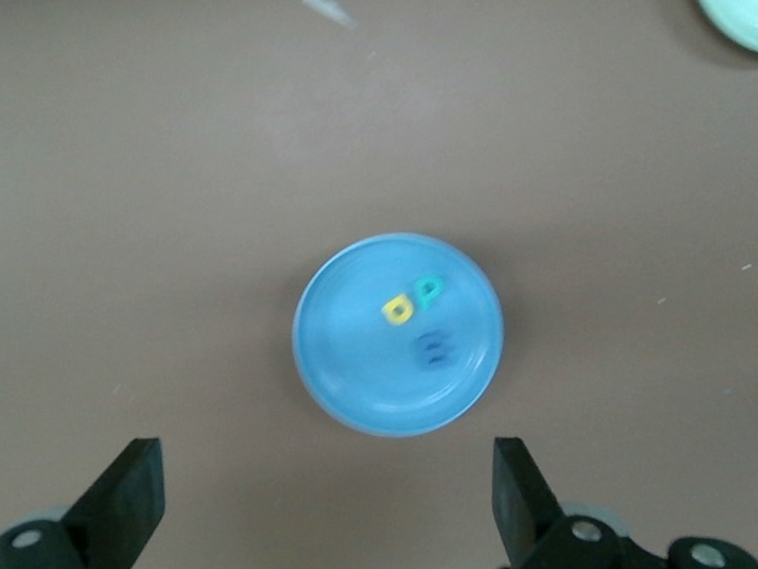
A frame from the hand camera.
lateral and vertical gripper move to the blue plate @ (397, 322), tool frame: 4.1cm right / 5.4cm down
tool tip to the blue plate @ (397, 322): 38.8cm
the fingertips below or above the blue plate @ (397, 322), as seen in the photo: below
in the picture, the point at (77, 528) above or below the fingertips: below
